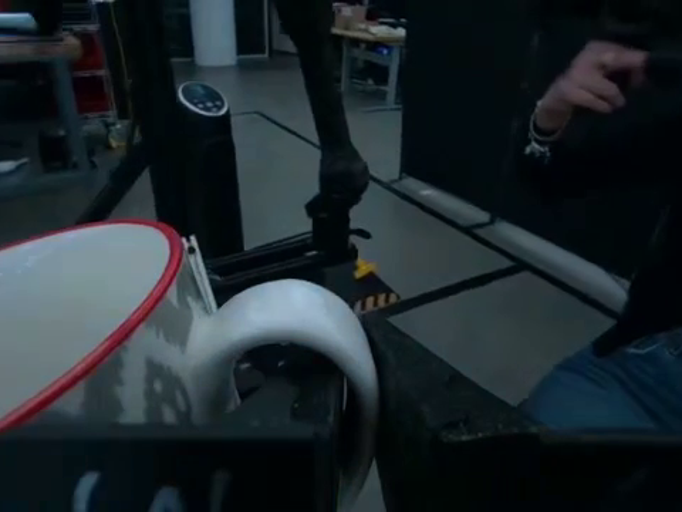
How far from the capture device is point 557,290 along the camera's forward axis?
2231 mm

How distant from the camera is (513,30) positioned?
2407mm

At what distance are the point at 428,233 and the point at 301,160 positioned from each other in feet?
4.719

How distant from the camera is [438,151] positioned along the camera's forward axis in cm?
312.5

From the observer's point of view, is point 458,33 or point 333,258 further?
point 458,33

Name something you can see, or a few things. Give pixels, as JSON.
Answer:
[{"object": "handle", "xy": [301, 339]}]

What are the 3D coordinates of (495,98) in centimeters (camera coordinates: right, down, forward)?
(86.0, -88.0, 262.7)

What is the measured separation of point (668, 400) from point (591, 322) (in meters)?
1.609

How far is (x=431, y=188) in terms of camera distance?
335.9cm

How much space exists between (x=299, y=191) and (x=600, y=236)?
1.800m

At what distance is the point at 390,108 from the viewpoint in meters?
4.806

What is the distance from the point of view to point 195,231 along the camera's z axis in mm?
609

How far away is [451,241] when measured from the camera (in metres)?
2.648

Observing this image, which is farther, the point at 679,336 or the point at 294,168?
the point at 294,168

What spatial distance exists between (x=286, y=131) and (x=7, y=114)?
7.318ft

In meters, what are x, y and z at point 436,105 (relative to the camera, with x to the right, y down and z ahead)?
(0.616, -0.969, 3.018)

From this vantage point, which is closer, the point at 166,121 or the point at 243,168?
the point at 166,121

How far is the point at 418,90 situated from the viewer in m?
3.124
